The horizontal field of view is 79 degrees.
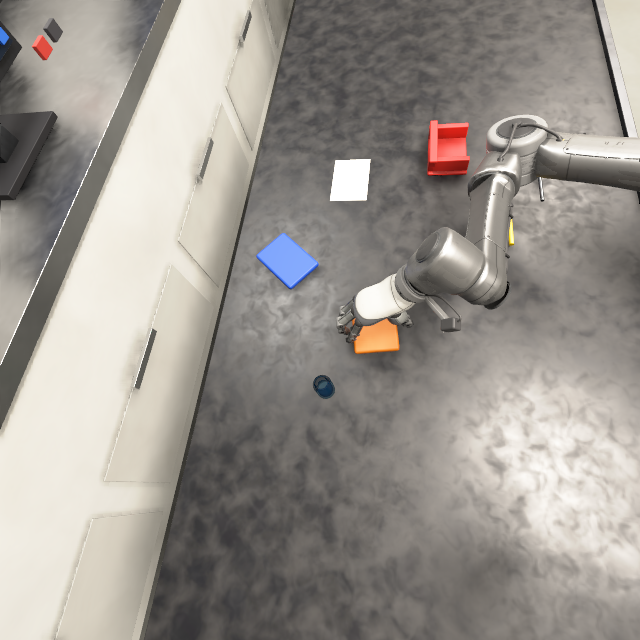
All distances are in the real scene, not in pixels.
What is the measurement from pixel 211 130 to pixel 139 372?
109.9cm

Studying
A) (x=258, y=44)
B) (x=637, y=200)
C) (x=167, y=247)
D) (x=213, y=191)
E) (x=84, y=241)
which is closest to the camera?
(x=637, y=200)

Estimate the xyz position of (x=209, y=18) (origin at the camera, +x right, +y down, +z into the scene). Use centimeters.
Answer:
(-46.7, -127.5, 162.9)

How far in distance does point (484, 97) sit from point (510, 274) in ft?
1.715

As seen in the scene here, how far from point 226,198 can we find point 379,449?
150.7 centimetres

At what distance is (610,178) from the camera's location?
0.624 m

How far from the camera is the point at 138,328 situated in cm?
127.8

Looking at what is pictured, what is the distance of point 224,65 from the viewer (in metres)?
1.779

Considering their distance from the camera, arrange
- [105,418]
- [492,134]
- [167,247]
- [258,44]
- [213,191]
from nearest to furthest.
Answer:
[492,134] → [105,418] → [167,247] → [213,191] → [258,44]

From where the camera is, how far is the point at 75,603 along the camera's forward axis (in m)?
1.060

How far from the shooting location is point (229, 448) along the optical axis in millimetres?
749

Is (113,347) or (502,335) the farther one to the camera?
(113,347)

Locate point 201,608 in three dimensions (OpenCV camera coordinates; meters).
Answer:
(-0.200, 0.488, 0.651)

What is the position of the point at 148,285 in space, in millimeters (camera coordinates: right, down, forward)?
(-587, -118, 1318)

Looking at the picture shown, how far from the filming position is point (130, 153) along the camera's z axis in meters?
1.203

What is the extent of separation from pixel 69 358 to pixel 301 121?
0.896 meters

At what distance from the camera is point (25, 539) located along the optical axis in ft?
3.007

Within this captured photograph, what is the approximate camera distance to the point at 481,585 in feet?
1.966

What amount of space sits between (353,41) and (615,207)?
880mm

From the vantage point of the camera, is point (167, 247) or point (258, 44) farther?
point (258, 44)

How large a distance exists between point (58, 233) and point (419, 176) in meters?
0.885

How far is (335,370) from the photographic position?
77.5 cm

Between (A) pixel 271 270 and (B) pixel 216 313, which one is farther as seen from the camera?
(B) pixel 216 313
